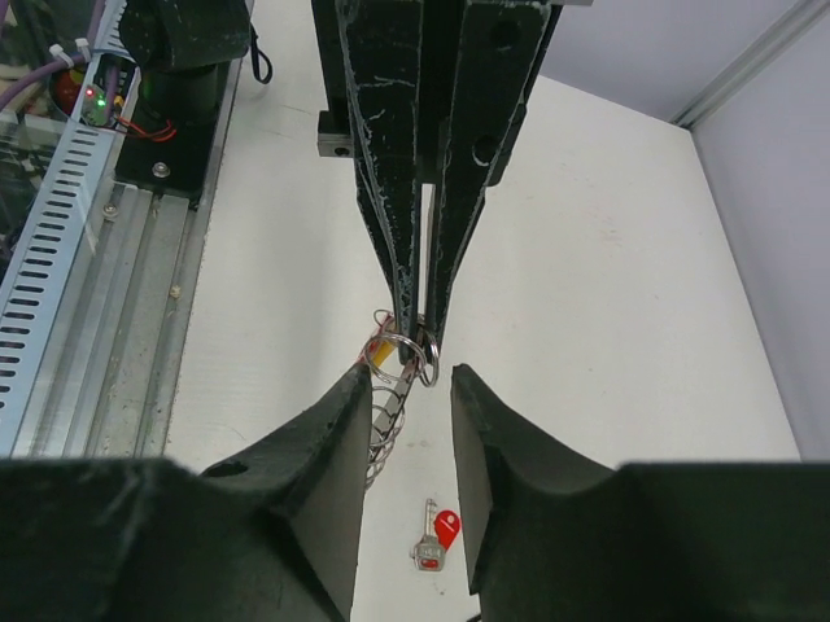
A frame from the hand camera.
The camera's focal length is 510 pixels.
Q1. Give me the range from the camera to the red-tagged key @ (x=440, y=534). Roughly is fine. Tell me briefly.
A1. Roughly 0.40 meters from the viewpoint.

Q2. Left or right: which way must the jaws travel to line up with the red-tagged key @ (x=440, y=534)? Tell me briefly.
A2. Easy: right.

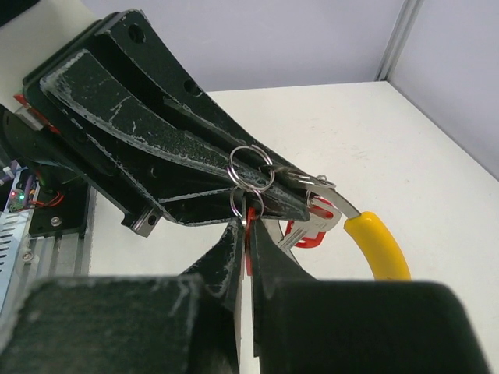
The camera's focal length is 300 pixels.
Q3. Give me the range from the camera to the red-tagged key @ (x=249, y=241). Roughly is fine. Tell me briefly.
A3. Roughly 0.12 meters from the viewpoint.

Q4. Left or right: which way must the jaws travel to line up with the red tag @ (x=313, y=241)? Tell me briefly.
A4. Easy: right.

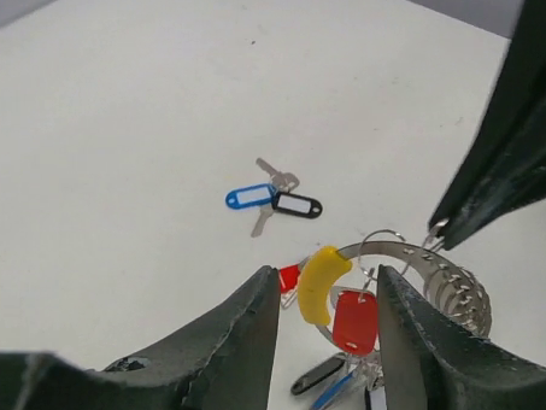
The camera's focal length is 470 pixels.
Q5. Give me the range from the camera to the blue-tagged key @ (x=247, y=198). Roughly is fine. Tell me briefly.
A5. Roughly 0.44 meters from the viewpoint.

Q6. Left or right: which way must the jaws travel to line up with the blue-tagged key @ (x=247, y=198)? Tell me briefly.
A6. Easy: left.

